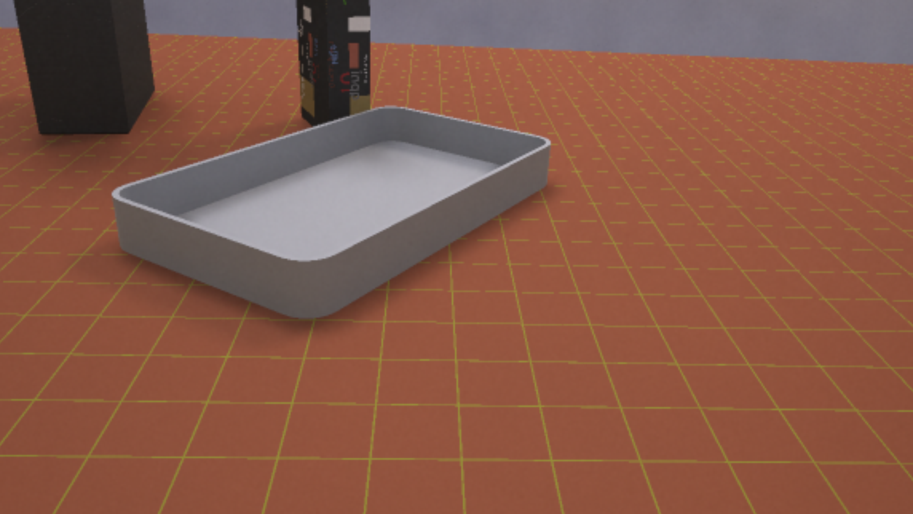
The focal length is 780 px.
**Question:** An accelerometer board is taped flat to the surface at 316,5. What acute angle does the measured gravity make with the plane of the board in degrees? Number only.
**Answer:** 0

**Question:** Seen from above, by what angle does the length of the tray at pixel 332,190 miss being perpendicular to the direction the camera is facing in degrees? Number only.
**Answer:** 57

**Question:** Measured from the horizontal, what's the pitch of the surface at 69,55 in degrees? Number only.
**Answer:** 90

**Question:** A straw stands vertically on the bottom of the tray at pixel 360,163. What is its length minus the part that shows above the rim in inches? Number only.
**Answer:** 0.6

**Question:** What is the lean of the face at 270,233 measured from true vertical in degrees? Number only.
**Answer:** 90

